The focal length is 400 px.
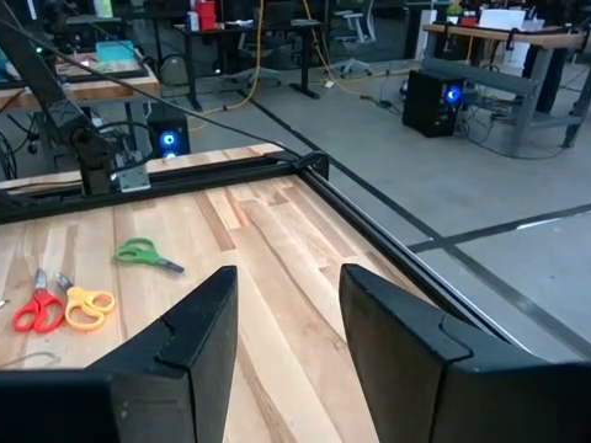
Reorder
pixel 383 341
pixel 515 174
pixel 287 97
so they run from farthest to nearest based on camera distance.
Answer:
pixel 287 97
pixel 515 174
pixel 383 341

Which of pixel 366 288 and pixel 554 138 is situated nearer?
pixel 366 288

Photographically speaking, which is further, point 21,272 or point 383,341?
point 21,272

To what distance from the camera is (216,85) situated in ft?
16.384

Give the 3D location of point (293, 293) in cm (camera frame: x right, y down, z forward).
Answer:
(-0.4, 8.8, 49.6)

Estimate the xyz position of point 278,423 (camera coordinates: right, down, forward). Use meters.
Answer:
(-0.015, 0.176, 0.348)

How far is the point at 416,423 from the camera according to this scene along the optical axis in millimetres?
69

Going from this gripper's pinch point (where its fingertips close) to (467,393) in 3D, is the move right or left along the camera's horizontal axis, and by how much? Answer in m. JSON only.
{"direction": "right", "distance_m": 0.023}

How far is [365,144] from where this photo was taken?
347.3 centimetres

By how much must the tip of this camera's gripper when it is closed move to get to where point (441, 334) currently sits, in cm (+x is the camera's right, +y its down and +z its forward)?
(2.4, 0.1, -4.0)

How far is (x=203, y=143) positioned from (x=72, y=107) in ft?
9.234

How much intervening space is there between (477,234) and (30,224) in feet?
7.202

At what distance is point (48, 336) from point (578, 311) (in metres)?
2.009

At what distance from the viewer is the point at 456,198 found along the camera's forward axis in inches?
104.15

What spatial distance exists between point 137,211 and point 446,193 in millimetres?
2388

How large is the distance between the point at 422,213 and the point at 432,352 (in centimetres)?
250.7

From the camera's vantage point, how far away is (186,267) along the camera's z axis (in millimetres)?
534

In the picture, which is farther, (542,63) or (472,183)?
(542,63)

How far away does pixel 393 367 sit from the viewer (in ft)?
0.252

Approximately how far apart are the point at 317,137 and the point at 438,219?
5.107 ft

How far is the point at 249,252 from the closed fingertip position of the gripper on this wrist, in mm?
463

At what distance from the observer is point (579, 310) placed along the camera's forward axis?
1.785m

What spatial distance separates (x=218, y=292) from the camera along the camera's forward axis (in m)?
0.085

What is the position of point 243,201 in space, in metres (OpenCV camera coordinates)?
(-0.093, -0.036, 0.699)

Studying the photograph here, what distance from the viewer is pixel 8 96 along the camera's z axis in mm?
1375

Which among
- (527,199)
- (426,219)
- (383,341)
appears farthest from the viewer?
(527,199)

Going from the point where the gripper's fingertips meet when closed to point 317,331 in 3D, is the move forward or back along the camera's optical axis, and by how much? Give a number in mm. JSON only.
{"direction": "forward", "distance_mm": 335}
